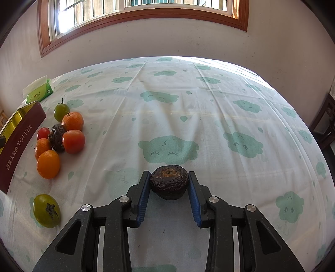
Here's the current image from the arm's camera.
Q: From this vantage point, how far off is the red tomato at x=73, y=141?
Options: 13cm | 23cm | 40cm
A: 13cm
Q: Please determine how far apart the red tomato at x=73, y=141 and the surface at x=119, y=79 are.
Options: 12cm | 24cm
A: 24cm
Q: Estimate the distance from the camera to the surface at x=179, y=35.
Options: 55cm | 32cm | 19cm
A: 55cm
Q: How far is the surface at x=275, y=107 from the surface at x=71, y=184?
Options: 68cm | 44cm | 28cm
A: 44cm
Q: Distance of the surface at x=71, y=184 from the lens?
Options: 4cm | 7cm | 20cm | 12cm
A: 12cm
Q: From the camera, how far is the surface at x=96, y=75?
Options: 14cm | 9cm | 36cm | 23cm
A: 36cm
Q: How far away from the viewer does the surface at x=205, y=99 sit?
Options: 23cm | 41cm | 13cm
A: 23cm
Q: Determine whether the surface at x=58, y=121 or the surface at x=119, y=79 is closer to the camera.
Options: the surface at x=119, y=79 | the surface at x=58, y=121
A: the surface at x=58, y=121
